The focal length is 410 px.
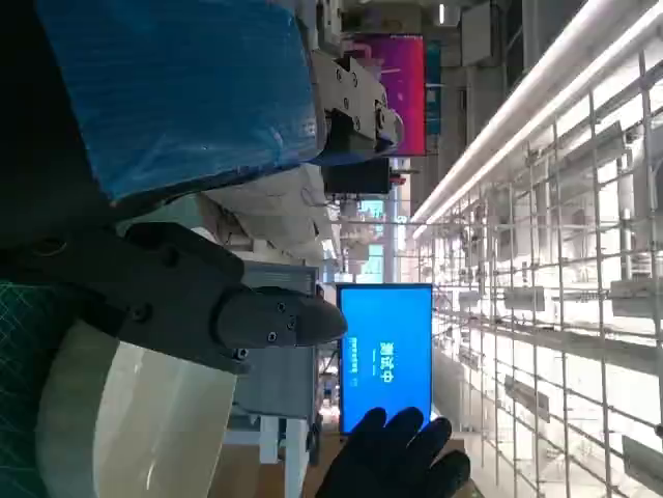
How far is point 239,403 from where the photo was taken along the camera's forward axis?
1.21m

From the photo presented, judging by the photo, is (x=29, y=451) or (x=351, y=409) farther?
(x=351, y=409)

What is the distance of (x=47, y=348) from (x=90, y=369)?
4.3 cm

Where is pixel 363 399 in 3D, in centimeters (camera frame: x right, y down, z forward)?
(11.5, 51.5, 141.0)

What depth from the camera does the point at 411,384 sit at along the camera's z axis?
1.42m

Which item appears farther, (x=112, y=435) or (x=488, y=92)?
(x=488, y=92)

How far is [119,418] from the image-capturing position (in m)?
0.31

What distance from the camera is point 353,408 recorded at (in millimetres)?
1404

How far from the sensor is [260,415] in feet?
3.94

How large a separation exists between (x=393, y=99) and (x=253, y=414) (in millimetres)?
1602

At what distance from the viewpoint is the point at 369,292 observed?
58.67 inches

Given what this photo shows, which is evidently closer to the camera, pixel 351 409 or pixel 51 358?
pixel 51 358

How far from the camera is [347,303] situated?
148.1 centimetres

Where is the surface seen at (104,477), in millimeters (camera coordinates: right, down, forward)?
(-161, 161, 286)

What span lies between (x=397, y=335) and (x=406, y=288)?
0.565 ft

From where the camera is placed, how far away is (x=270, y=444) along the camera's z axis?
4.045ft

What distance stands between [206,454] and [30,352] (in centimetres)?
22.6
